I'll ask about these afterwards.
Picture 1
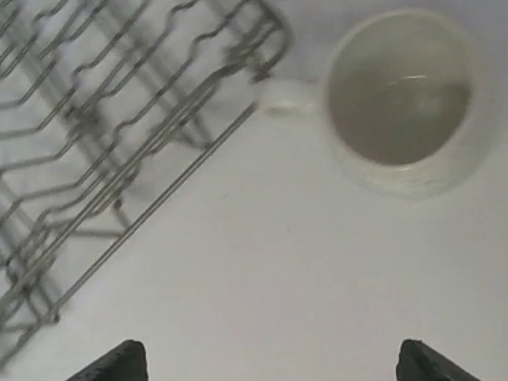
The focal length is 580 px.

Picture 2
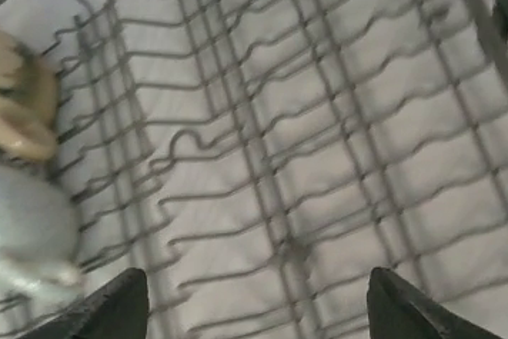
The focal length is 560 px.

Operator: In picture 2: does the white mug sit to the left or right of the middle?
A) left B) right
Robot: A
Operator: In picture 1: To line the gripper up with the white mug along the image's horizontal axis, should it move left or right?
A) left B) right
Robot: B
